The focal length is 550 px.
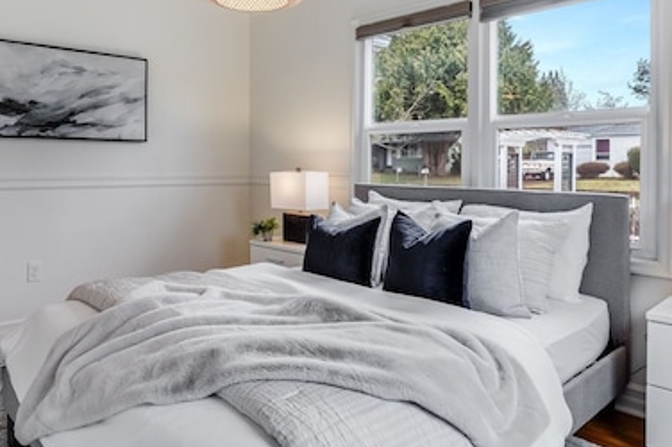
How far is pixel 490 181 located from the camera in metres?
3.34

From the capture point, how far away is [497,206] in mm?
3051

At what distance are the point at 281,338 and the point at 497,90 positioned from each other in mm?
2320

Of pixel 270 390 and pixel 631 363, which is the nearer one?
pixel 270 390

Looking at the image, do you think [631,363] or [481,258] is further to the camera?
[631,363]

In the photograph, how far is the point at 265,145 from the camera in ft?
15.3

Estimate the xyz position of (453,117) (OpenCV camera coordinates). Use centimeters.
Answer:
(73, -68, 352)

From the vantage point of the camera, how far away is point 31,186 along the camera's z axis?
3569 millimetres

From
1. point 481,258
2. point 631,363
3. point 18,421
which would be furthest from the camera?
point 631,363

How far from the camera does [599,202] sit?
109 inches

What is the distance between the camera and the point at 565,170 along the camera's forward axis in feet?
10.1

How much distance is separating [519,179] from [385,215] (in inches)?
34.9

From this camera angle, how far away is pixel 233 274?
2738mm

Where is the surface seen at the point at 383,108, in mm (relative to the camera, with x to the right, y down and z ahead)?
(327, -820, 3885)

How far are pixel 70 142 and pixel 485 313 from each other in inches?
117

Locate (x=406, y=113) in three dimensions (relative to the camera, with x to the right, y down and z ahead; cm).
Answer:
(47, -75, 375)

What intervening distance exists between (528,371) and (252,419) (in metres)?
0.98

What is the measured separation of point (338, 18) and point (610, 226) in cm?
233

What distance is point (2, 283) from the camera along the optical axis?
3.52 m

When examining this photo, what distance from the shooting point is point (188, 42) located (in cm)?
429

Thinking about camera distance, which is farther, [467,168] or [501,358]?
[467,168]

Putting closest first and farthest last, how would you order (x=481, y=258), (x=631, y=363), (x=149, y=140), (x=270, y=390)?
1. (x=270, y=390)
2. (x=481, y=258)
3. (x=631, y=363)
4. (x=149, y=140)

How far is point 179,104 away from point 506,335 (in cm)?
319
